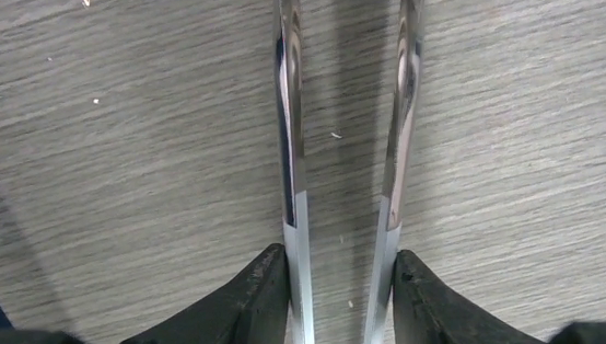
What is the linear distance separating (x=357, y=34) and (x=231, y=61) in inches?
1.41

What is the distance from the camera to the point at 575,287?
162 mm

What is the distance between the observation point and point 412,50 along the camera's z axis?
133mm

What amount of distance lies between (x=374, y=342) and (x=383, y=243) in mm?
38

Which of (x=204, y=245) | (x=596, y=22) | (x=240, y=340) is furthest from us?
(x=204, y=245)

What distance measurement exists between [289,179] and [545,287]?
0.333ft

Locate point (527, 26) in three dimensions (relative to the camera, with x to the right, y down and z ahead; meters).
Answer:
(0.063, -0.041, 0.129)

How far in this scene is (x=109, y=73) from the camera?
0.455ft

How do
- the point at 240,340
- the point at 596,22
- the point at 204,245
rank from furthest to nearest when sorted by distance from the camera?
1. the point at 204,245
2. the point at 596,22
3. the point at 240,340

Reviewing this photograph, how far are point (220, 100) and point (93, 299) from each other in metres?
0.086

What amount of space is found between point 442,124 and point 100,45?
0.325ft

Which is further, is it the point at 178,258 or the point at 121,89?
the point at 178,258

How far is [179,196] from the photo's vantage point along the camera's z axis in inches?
6.01

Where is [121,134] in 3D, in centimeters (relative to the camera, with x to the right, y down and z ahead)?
(-5.3, -1.1, 14.5)

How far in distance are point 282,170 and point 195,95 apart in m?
0.033

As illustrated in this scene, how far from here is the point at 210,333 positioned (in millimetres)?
82

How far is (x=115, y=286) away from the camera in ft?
0.546

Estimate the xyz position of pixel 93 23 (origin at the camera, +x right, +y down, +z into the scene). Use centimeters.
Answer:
(-5.5, -3.9, 13.3)

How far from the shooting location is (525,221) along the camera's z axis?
6.00 inches

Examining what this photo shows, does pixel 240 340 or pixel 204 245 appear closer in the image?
pixel 240 340

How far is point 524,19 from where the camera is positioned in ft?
0.421

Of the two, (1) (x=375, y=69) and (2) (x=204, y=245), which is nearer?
(1) (x=375, y=69)

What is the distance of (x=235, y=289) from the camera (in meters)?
0.107
